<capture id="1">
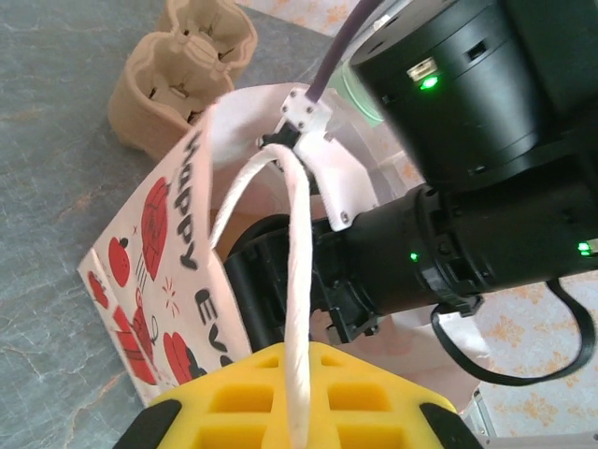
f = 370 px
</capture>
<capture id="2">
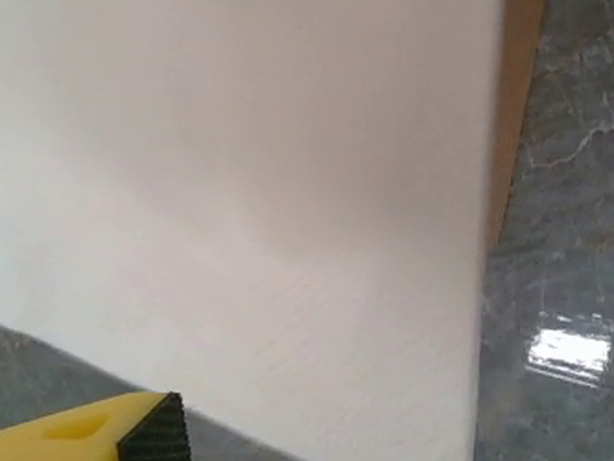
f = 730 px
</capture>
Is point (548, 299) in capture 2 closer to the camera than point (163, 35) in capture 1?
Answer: yes
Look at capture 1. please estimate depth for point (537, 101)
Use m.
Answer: roughly 0.113 m
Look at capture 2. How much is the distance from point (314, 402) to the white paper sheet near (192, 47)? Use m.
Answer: roughly 0.057 m
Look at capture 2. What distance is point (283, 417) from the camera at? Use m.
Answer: roughly 0.122 m
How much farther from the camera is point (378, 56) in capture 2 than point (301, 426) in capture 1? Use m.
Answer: 0.029 m
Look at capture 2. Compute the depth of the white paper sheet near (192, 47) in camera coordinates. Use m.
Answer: roughly 0.103 m
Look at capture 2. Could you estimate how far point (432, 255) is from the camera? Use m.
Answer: roughly 0.094 m
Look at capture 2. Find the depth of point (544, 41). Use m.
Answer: roughly 0.135 m
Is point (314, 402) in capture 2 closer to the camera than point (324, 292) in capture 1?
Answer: yes
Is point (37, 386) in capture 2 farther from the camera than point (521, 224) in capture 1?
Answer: yes
